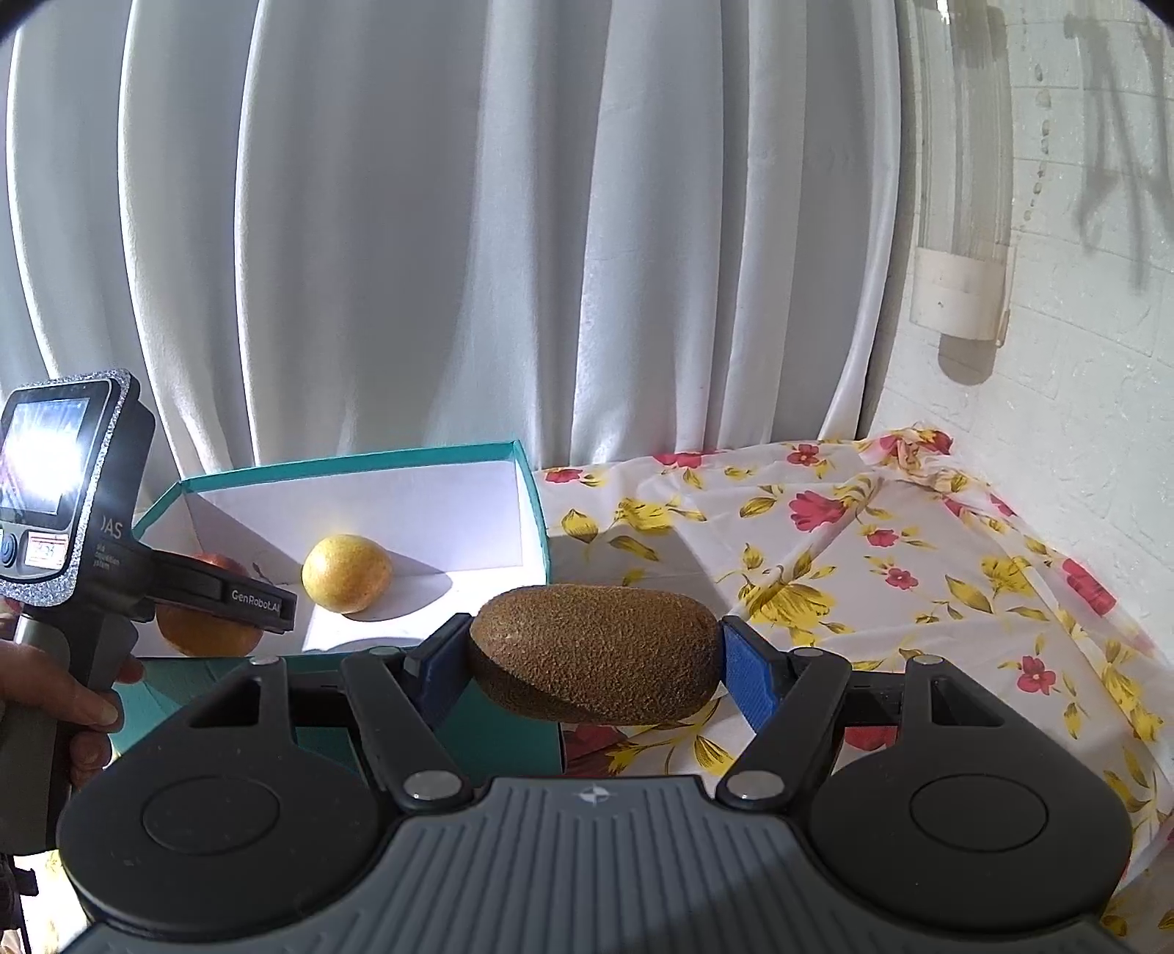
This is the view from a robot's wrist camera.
Does moving the brown kiwi rightward, as the camera sees it, eat into the gap between it and the yellow fruit near (344, 571)?
=> no
If I push the apple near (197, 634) from its left side, will it move away from the centre or toward the centre of the photo?
=> toward the centre
If the apple and the brown kiwi were both pushed leftward across the camera's view, which of the apple or the brown kiwi would be in the lead?
=> the apple
If the yellow fruit near (344, 571) and the brown kiwi were slid sideways until both sat on one line of sight from the camera, which would be hidden behind the other, the yellow fruit near (344, 571) or the brown kiwi?
=> the yellow fruit
